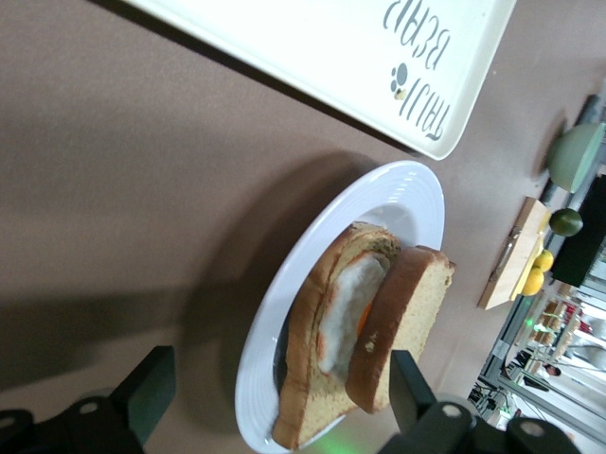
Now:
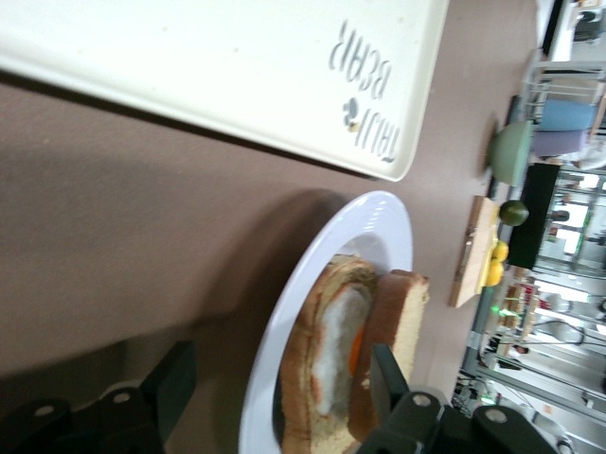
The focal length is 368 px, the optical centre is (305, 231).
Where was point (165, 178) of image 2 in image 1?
[200, 108]
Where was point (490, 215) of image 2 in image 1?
[539, 220]
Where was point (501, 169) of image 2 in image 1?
[561, 173]
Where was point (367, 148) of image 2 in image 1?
[412, 120]
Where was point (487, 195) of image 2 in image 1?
[540, 198]
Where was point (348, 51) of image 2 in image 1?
[406, 12]
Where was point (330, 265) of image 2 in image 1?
[354, 229]
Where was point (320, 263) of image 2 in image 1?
[341, 223]
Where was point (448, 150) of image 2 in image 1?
[502, 141]
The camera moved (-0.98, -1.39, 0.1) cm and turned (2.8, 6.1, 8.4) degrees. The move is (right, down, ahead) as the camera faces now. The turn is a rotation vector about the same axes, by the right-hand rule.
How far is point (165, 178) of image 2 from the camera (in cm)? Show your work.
Same point in image 1: (200, 108)
Lens distortion: small
With the camera's turn undone = (200, 108) rotated by (-2.8, -6.1, -8.4) degrees = (142, 143)
Parallax in y = 143 − 178 = -35 px
Pixels from centre = 143 − 231 = -88 px
Depth = (focal length × move down − pixels from centre × move ahead) ÷ parallax = (368 × (-1.39) − (-88) × 0.1) ÷ (-35) = (-511.52 − (-8.8)) ÷ (-35) = -502.72 ÷ (-35) = 14.4 cm
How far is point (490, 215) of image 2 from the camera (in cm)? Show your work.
Same point in image 1: (539, 220)
Lens distortion: small
With the camera's turn undone = (539, 220) rotated by (-2.8, -6.1, -8.4) degrees = (484, 209)
Parallax in x = 484 − 490 = -6 px, too small to triangulate
Depth by eye ≈ 82.4 cm
